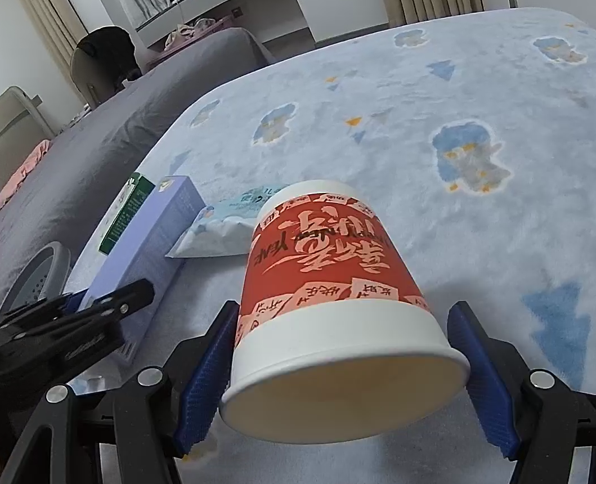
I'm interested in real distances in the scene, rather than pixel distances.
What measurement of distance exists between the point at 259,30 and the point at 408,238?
2.88 m

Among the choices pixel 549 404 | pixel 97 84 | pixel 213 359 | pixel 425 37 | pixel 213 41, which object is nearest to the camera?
pixel 549 404

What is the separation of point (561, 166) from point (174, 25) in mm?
2864

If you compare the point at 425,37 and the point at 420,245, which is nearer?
the point at 420,245

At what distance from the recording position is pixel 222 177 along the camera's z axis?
1.137 ft

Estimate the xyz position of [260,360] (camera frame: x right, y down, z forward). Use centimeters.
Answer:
(-0.9, 2.7, 7.7)

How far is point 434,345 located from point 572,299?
10.9 centimetres

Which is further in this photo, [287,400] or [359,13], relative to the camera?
[359,13]

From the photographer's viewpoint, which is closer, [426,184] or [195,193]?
[426,184]

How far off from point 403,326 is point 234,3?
3.02 metres

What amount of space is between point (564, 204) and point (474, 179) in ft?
0.20

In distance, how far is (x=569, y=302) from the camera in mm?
125

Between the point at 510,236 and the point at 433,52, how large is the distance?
30.1 centimetres

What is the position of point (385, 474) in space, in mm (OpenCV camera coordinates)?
(33, 100, 120)

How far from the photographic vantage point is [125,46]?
186.8cm

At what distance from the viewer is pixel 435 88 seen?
0.29 m

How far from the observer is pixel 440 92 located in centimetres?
28.4

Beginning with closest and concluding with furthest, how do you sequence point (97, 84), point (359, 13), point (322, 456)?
point (322, 456) → point (359, 13) → point (97, 84)

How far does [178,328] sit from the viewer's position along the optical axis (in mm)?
233

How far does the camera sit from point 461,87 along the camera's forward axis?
0.28 meters

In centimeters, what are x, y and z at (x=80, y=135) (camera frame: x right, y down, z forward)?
(-89.5, -40.9, 115.2)

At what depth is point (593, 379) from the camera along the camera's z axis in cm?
9.8

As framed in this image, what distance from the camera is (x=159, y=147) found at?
522mm
